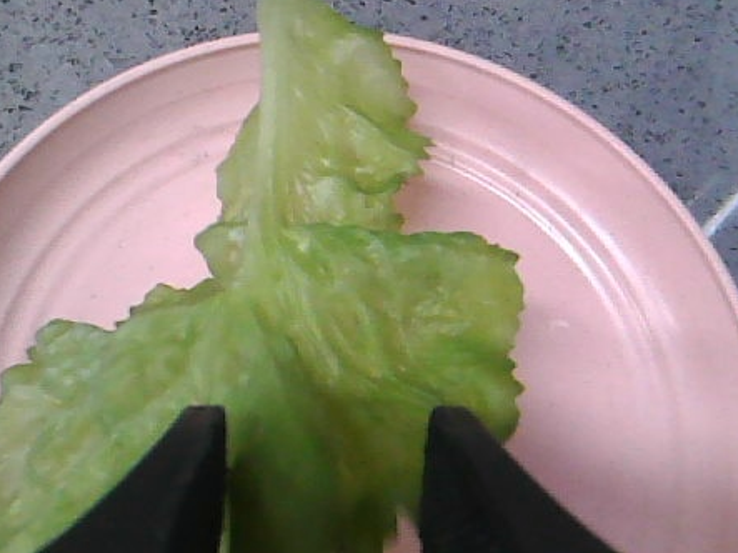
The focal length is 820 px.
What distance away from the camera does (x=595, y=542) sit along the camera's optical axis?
8.6 centimetres

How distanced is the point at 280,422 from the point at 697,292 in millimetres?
122

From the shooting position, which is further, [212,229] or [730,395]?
[730,395]

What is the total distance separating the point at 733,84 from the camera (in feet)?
0.923

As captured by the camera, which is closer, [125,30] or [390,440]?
[390,440]

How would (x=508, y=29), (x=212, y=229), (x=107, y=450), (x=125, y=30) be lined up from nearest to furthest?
(x=107, y=450), (x=212, y=229), (x=125, y=30), (x=508, y=29)

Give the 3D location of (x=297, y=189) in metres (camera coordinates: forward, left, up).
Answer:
(0.182, 0.016, 0.019)

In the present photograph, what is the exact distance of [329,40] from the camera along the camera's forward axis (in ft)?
0.666

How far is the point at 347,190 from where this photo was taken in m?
0.184

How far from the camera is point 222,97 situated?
0.217 m

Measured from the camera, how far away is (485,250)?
169 mm

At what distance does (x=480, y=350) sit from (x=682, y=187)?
128mm

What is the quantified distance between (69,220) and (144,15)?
0.089 metres

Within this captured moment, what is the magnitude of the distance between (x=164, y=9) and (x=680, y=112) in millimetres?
169

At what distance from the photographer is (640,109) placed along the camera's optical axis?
270 mm

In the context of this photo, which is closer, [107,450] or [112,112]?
[107,450]

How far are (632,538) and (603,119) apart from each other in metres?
0.134

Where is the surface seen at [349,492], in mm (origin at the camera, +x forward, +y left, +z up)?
(148, 4, -38)

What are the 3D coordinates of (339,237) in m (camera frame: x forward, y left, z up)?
(0.168, 0.006, 0.008)

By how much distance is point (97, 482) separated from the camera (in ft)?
0.472

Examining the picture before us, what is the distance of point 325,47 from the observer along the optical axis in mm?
202

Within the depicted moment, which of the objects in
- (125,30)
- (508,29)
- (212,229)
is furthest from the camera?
(508,29)
